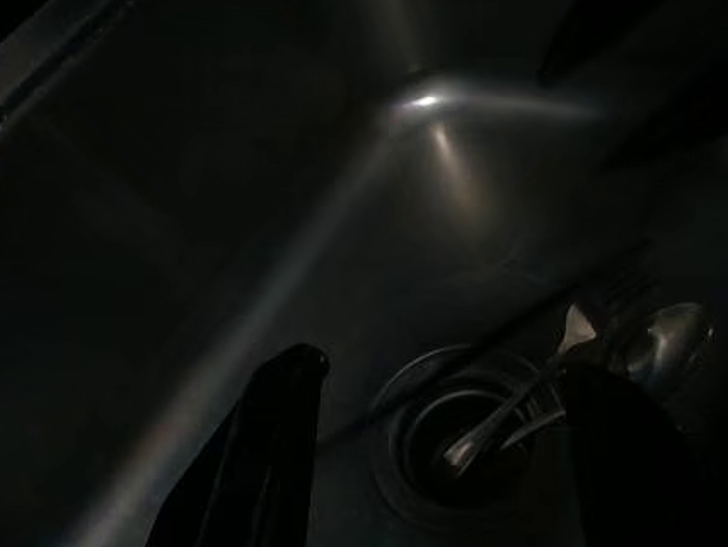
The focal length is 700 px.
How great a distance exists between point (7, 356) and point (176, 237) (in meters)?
0.105

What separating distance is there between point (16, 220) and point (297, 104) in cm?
18.0

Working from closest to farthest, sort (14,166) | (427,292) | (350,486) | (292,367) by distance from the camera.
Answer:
(292,367), (14,166), (350,486), (427,292)

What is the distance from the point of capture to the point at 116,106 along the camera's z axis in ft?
1.142

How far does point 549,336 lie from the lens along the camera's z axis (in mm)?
392

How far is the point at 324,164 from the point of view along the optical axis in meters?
0.459

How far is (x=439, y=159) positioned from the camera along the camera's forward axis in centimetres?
47.0

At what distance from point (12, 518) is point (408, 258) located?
25.7 cm

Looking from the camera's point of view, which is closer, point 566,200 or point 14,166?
point 14,166

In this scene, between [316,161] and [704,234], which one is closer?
[704,234]

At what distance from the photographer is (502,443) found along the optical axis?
14.67 inches

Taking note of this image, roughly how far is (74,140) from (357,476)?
22.3cm

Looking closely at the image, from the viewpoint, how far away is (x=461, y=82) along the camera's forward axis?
0.477 meters

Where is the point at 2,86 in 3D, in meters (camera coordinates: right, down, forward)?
(-0.162, -0.084, 0.319)

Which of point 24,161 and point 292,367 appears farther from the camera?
point 24,161

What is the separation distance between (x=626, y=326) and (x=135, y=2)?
0.297 meters

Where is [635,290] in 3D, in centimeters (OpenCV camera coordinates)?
(15.6, 1.0, 39.2)

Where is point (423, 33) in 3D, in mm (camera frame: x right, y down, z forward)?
(40, -159, 458)

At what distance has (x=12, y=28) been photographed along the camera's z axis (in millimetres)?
326

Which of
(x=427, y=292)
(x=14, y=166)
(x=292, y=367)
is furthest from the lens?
(x=427, y=292)

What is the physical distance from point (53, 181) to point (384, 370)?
0.200 meters

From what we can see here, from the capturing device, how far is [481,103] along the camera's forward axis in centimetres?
47.5

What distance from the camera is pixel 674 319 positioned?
34.2 cm
